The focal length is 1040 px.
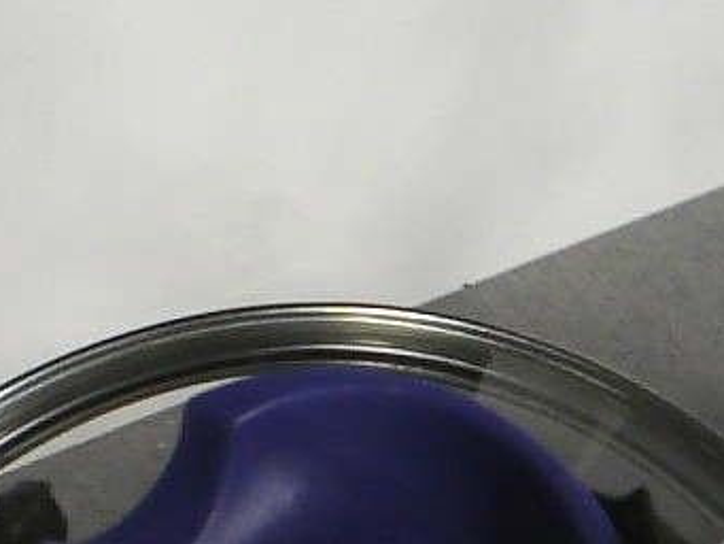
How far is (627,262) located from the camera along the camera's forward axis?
2.025ft

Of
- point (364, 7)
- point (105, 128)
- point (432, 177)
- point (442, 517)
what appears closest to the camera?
point (442, 517)

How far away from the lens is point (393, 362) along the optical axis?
0.647 ft

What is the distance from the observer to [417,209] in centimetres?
53.3

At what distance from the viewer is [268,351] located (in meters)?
0.196

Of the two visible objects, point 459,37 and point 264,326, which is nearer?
point 264,326

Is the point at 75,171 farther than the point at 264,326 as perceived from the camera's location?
Yes

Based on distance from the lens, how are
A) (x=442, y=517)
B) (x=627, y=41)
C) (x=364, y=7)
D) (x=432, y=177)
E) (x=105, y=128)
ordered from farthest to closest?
(x=627, y=41), (x=432, y=177), (x=364, y=7), (x=105, y=128), (x=442, y=517)

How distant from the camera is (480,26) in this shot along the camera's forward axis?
491 mm

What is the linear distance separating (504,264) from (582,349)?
3.05 inches

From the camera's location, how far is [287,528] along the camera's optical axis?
0.331ft

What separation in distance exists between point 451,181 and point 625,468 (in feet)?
1.170

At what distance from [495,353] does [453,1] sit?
0.306 m

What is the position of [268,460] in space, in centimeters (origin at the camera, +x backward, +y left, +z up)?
(-10.2, 0.9, -1.8)

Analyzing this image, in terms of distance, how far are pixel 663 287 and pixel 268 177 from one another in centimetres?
25.8

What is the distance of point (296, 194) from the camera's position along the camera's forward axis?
0.477 m

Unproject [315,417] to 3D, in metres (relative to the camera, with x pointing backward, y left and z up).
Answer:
(-0.104, 0.005, -0.014)

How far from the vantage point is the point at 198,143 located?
0.428 meters

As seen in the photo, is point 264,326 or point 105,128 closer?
point 264,326

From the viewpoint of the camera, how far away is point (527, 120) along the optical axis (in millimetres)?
546

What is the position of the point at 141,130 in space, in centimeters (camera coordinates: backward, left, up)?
(-40.9, 8.7, 5.6)

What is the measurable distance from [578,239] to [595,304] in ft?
0.212
